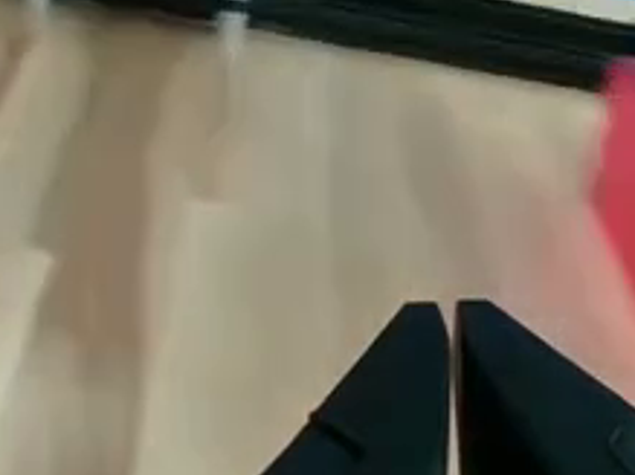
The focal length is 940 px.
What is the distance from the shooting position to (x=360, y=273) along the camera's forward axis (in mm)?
387

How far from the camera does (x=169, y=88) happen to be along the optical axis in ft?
1.541

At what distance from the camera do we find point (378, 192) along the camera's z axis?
436 mm

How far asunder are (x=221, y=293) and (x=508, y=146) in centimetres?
20.7

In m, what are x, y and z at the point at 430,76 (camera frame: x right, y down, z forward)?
(0.067, -0.095, 0.545)

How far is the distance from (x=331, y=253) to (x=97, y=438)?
134 mm

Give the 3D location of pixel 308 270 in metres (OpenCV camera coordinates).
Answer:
(-0.003, 0.013, 0.382)

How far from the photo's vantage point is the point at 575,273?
418mm

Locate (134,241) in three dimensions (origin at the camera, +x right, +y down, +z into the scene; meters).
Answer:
(-0.071, 0.001, 0.373)

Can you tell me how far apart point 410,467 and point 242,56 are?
465 mm

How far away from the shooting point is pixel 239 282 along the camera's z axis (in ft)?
1.203

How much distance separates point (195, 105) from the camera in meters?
0.463

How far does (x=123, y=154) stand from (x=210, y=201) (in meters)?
0.046

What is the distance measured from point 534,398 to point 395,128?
0.414m

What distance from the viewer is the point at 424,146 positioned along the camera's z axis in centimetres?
47.9

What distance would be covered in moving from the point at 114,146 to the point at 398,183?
0.132 metres

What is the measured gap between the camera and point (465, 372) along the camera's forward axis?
86mm

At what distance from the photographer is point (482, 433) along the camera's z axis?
85mm
